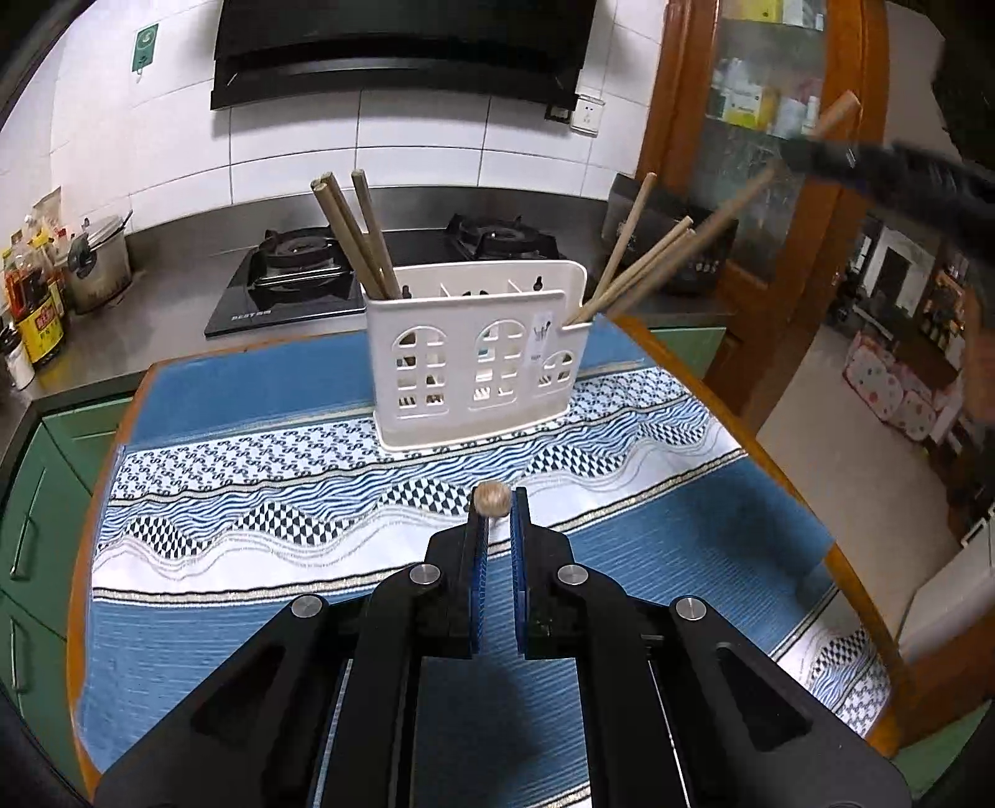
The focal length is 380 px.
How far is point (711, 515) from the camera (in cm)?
30.5
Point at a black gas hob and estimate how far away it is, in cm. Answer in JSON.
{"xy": [298, 280], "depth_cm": 60.3}
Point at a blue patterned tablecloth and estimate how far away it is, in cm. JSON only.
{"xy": [248, 485], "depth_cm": 26.8}
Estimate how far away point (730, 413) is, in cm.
45.1
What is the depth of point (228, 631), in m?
0.174
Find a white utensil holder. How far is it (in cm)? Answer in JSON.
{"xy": [475, 350], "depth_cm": 28.4}
